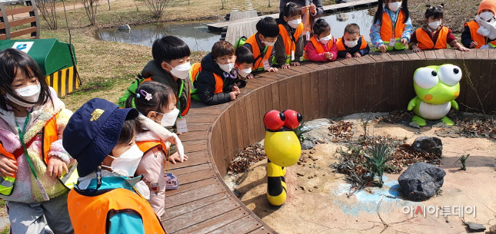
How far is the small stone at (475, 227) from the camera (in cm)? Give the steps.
Endpoints: (466, 227), (486, 228)
Real span: about 16.1 cm
Apparent span = sqrt((486 - 466)^2 + (228 - 227)^2) = 20 px
Focal length: about 390 px
Depth = focal length * real span / apparent span = 390 * 16.1 / 20 = 314.0 cm
